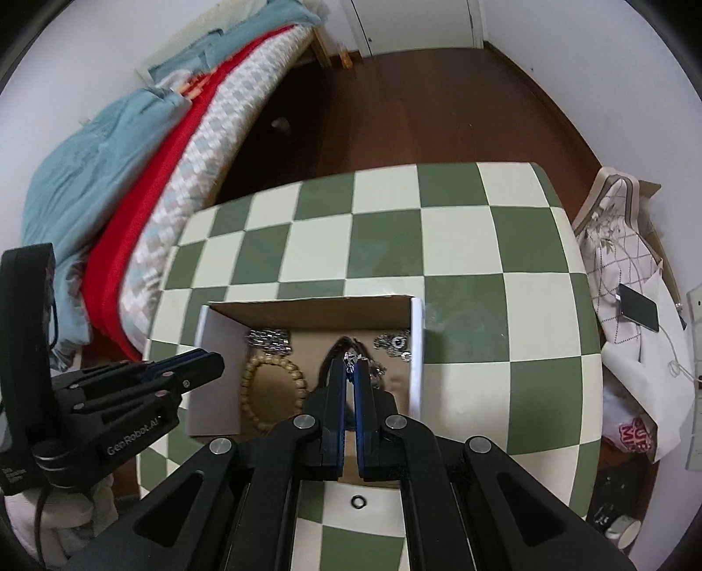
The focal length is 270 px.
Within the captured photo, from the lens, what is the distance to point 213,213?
374mm

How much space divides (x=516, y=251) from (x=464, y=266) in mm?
57

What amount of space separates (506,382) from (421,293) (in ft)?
0.356

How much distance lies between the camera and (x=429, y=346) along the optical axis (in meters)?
0.216

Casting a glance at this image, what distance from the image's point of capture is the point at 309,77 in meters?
1.460

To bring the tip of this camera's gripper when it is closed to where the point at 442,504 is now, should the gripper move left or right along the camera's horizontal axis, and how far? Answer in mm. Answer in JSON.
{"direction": "right", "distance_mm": 20}

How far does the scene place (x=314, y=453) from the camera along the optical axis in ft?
0.231

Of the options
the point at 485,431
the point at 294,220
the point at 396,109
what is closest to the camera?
the point at 485,431

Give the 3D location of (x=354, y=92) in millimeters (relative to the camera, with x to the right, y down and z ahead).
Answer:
(29, -1140, 1184)

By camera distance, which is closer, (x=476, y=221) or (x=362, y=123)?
(x=476, y=221)

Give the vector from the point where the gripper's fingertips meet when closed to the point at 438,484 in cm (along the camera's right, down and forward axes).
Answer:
(2.1, 0.9, -7.7)

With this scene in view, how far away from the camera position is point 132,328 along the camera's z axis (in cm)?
35.3

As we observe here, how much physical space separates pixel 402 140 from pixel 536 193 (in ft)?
2.801

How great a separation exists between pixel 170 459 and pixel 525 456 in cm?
39.0

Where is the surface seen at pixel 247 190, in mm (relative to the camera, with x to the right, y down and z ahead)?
(-452, -476, 1071)

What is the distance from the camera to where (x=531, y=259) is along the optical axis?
21.2cm

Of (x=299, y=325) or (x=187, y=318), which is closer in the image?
(x=299, y=325)

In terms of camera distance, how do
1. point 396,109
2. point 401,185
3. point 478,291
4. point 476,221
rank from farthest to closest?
1. point 396,109
2. point 401,185
3. point 476,221
4. point 478,291

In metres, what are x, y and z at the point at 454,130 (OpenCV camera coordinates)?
(0.422, -0.676, 0.878)

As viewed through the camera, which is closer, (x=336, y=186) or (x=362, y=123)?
(x=336, y=186)

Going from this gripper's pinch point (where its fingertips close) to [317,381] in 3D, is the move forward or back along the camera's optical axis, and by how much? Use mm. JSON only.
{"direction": "forward", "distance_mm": 88}

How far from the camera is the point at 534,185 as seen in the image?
0.236m

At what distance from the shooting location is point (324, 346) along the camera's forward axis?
242 millimetres

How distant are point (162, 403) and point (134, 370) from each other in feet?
0.258

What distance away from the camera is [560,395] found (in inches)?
6.47

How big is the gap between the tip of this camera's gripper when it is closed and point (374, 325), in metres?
0.095

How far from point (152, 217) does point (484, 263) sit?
1.841 feet
